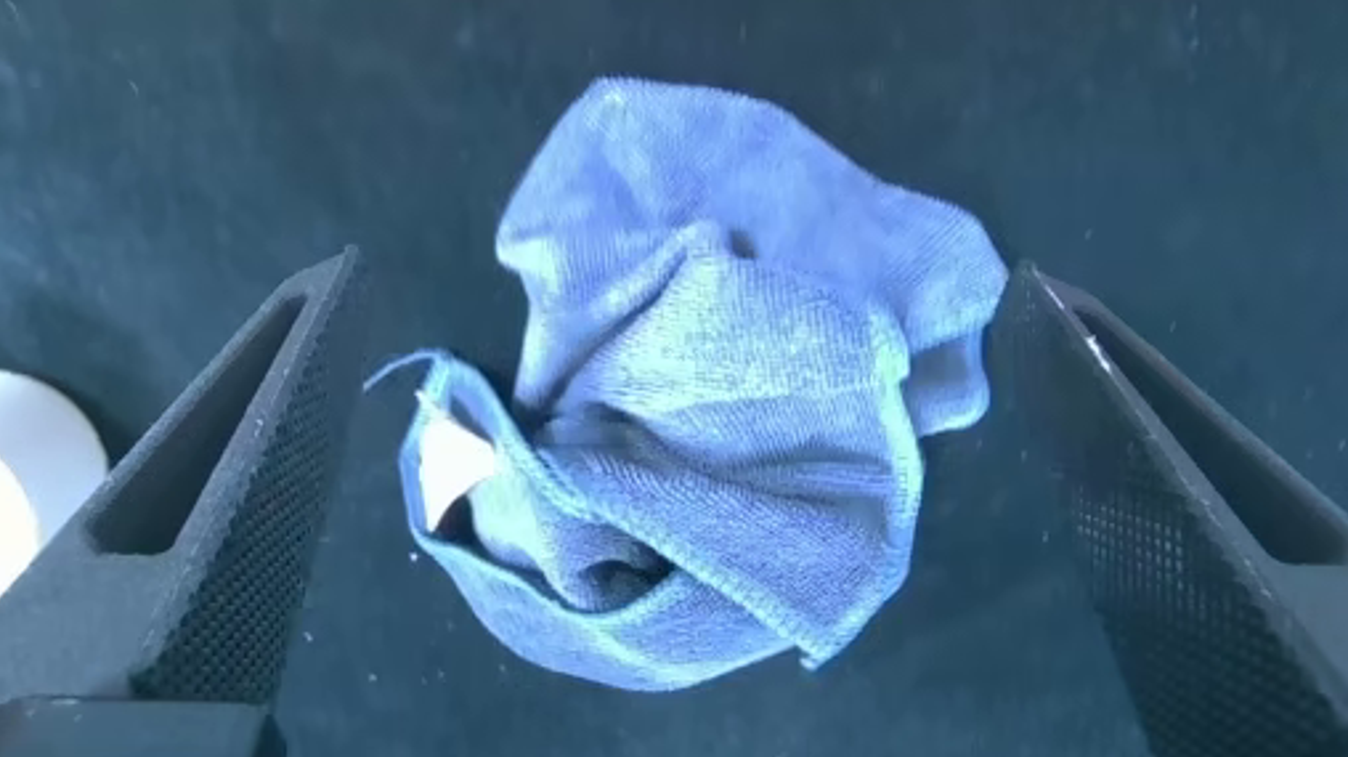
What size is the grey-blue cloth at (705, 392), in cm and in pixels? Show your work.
True size ≈ 14.3 cm
Edge pixels: (570, 674), (825, 145)
Size in pixels = √((825 - 570)² + (674 - 145)²) = 587 px
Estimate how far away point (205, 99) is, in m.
0.205
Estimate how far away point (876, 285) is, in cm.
18.0
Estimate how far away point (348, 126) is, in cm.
20.6
